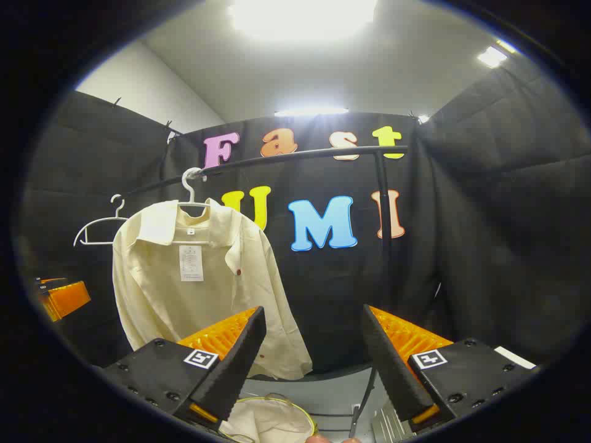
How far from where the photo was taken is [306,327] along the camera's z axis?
97.3 cm

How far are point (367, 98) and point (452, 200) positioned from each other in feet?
6.516

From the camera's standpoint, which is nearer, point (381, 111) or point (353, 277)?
point (353, 277)

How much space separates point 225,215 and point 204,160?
38.13 inches

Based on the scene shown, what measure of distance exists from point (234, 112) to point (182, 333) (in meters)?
2.885

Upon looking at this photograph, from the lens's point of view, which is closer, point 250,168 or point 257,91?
point 250,168

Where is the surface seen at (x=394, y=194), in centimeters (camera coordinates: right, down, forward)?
(54.9, -17.3, 98.5)

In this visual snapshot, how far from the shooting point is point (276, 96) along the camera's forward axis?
6.500ft

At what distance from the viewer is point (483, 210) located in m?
0.548

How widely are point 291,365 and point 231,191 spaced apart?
1.038 meters

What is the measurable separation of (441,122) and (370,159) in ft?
1.706

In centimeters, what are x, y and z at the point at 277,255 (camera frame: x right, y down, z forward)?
(-9.8, 20.1, 102.6)

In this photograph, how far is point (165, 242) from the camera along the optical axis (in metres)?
0.323

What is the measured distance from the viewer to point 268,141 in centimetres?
113.3

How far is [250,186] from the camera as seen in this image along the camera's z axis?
1102mm

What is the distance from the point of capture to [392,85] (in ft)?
5.013

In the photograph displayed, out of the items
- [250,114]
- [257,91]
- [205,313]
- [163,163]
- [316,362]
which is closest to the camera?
[205,313]

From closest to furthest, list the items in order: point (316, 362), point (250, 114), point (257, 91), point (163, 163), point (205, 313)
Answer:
point (205, 313) → point (316, 362) → point (163, 163) → point (257, 91) → point (250, 114)

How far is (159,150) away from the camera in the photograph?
43.79 inches

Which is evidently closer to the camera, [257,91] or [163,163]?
[163,163]

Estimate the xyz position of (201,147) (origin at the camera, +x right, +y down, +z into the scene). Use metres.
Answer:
(-0.668, -0.579, 1.176)

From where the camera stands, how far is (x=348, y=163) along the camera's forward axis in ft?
3.442

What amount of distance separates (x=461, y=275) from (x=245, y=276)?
0.925 metres
